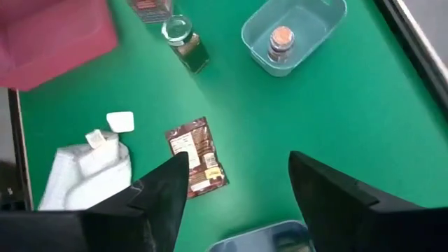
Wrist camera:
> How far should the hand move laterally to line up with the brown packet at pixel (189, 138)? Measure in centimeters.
left by 6.9 centimeters
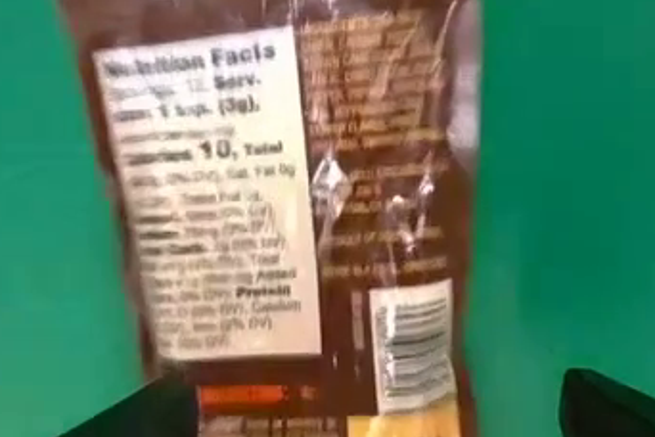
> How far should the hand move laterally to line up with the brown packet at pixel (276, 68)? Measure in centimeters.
left by 2.1 centimeters
